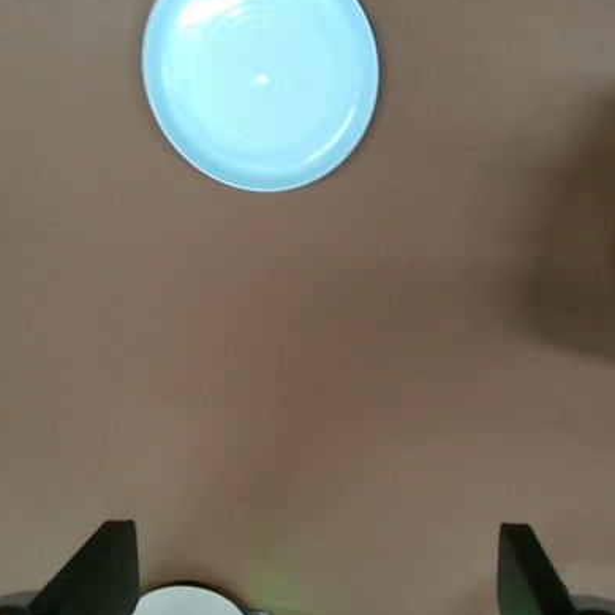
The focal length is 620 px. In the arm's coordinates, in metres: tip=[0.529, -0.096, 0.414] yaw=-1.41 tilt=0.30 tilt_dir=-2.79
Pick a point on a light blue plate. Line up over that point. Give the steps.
Light blue plate: pixel (261, 59)
Where the gripper would land: (315, 223)
Error right in the picture ~ -0.037 m
Error up in the picture ~ 0.139 m
Picture right, in the arm's axes = (cos(yaw), sin(yaw)) = (cos(-1.41), sin(-1.41)) = (0.160, -0.987)
Picture up, in the arm's axes = (-sin(yaw), cos(yaw)) = (0.987, 0.160)
Move = error right * picture right + error up * picture up = -0.037 * (0.160, -0.987) + 0.139 * (0.987, 0.160) = (0.131, 0.059) m
New position = tip + move = (0.529, -0.096) + (0.131, 0.059) = (0.660, -0.037) m
Distance to move = sqrt(0.131**2 + 0.059**2) = 0.144 m
Lined up already (within 0.02 m)? 0.144 >= 0.02, so no
